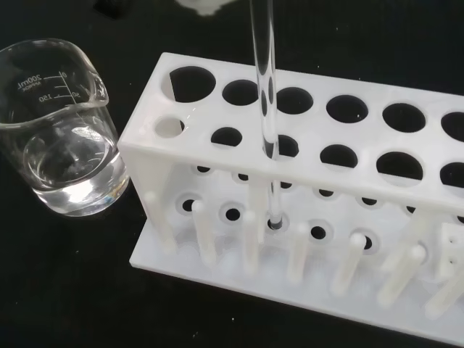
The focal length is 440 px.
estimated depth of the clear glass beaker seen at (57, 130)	24.0 cm
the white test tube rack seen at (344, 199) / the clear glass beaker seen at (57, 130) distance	18.1 cm
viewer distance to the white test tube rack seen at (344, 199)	29.4 cm
